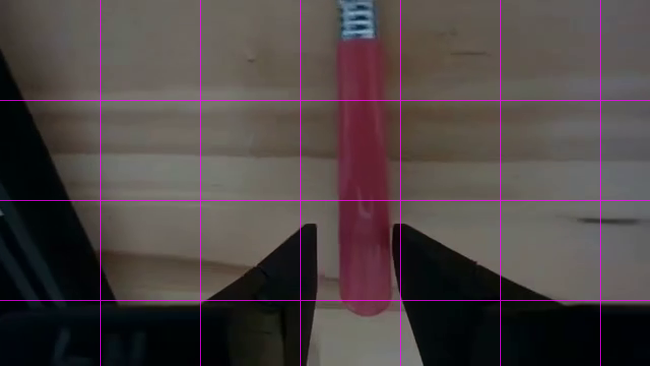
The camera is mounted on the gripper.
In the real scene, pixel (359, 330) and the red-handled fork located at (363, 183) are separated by 0.081 m, point to point.
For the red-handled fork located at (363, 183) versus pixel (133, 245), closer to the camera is the red-handled fork located at (363, 183).
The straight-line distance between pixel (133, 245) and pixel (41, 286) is 0.041 m.
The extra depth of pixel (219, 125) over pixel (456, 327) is 0.046 m.
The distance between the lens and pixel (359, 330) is 0.147 m.
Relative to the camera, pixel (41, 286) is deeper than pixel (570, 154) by 0.036 m.
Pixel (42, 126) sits 0.122 m from the camera.
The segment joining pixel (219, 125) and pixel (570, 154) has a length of 0.114 m.
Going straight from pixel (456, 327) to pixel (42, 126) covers 0.153 m.
